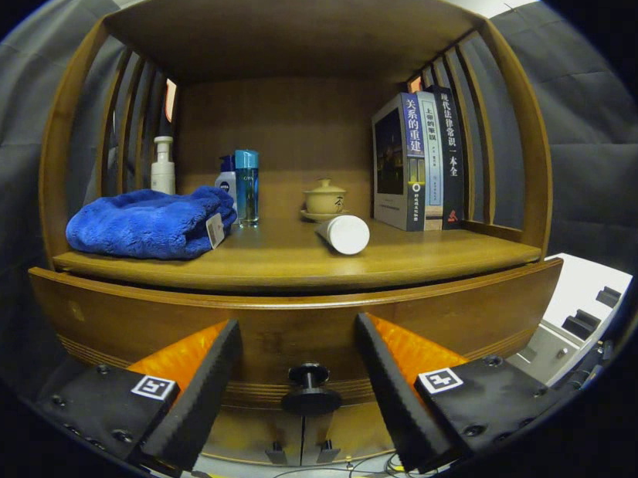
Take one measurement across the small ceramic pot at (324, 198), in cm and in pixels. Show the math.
Physical size ≈ 7.0 cm
Edges: (305, 196), (344, 196)
Size in the image = 344 − 305 = 39 px
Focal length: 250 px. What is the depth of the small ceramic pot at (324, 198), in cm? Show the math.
Depth = focal length × physical size / size in the image = 250 × 7.0 / 39 = 44.9 cm
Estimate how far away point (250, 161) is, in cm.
41.8
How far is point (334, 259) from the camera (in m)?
0.223
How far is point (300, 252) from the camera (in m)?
0.254
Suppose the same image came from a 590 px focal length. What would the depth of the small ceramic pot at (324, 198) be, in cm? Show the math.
Depth = focal length × physical size / size in the image = 590 × 7.0 / 39 = 105.9 cm
